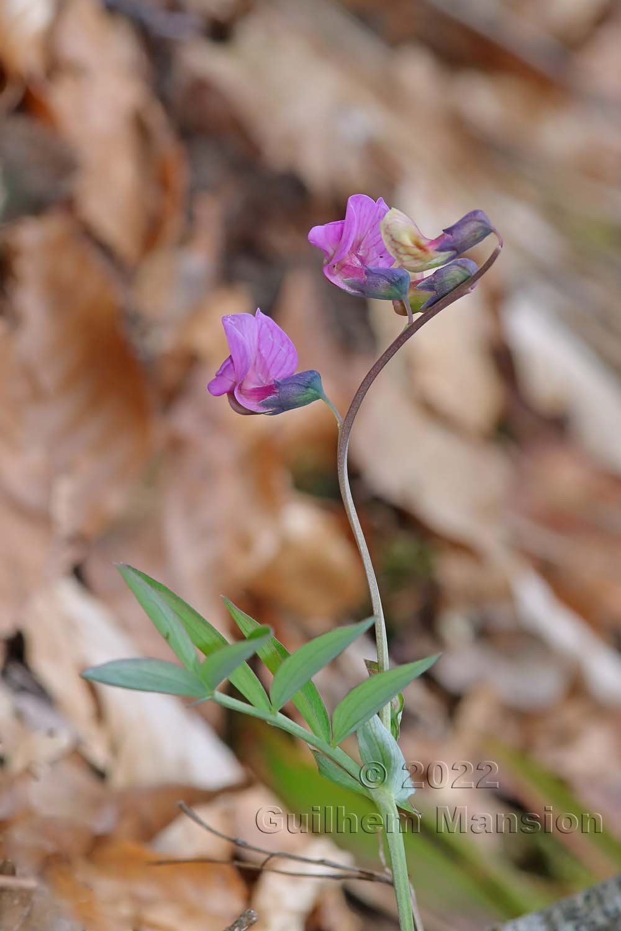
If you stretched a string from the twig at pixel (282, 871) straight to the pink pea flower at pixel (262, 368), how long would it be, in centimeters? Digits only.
9.5
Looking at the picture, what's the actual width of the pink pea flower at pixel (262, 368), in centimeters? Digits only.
1.4
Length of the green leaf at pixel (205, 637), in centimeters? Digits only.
3.4
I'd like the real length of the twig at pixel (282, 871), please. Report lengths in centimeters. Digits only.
4.6
